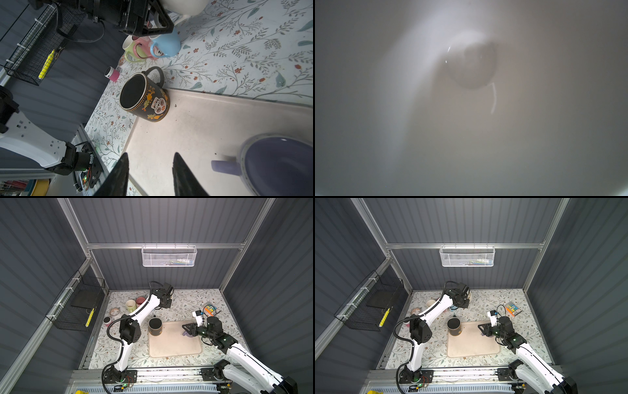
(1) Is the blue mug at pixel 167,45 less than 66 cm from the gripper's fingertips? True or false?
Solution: true
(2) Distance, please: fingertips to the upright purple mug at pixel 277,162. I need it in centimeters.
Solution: 13.6
